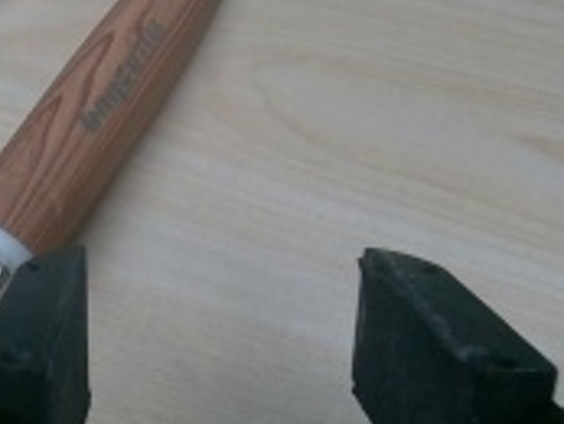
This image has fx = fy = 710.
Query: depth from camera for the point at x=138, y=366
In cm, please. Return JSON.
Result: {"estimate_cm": 15}
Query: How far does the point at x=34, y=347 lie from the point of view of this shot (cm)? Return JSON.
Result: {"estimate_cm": 7}
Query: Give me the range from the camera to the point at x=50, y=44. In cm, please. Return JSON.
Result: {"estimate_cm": 19}
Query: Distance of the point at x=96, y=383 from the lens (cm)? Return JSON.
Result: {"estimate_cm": 14}
